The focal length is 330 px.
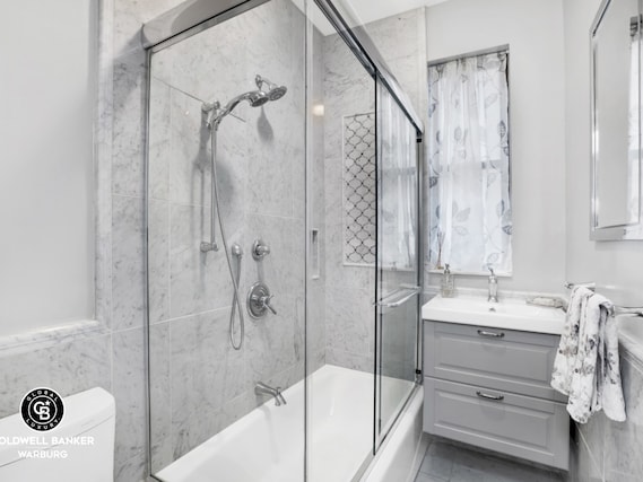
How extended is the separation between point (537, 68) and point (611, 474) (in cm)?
215

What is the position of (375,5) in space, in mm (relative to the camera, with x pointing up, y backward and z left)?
(1669, -2346, -382)

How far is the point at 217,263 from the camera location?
4.23ft

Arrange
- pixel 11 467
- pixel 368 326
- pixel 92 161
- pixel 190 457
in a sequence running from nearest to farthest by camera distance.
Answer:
pixel 11 467 < pixel 92 161 < pixel 190 457 < pixel 368 326

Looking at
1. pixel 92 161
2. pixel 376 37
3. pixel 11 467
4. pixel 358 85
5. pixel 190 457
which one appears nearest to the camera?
pixel 11 467

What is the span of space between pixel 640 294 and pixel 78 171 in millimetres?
1763

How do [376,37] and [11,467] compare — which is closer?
[11,467]

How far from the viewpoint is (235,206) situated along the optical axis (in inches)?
50.9

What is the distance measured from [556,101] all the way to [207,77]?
207 cm

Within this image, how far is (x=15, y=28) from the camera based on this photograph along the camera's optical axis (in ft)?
2.86

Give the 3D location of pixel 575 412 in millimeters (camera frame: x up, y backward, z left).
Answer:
(-575, -1122, -851)

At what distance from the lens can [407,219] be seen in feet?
6.67

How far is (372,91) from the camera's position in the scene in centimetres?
162

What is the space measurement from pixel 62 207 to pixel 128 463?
885mm

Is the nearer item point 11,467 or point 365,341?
point 11,467

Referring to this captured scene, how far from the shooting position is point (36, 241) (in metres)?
0.91

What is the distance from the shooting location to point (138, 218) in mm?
1166

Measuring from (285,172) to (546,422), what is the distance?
5.74 feet

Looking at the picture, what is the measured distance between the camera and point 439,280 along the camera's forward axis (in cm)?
235

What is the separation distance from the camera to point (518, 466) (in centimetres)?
200

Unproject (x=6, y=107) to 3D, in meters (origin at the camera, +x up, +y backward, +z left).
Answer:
(0.35, -0.86, 0.83)

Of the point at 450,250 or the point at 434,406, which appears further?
the point at 450,250

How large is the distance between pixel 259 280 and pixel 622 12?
160 cm
